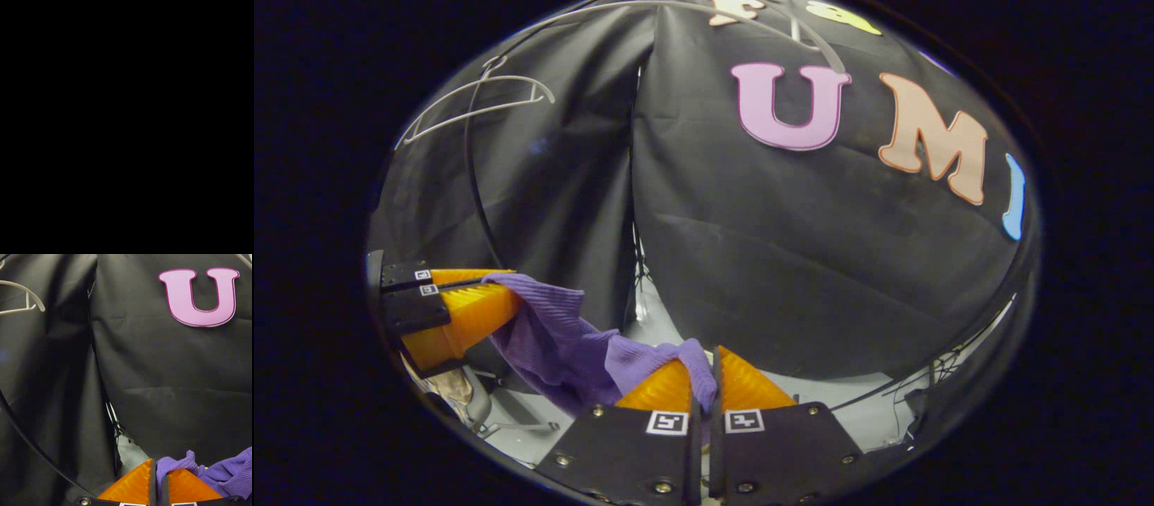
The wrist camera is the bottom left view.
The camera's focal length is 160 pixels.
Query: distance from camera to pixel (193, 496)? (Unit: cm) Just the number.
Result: 6.9
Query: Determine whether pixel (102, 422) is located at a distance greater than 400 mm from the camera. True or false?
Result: True.
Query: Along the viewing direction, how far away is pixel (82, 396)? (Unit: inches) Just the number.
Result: 26.0
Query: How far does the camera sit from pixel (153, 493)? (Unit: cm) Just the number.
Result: 7.9
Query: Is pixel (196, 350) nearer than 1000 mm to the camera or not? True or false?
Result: True.
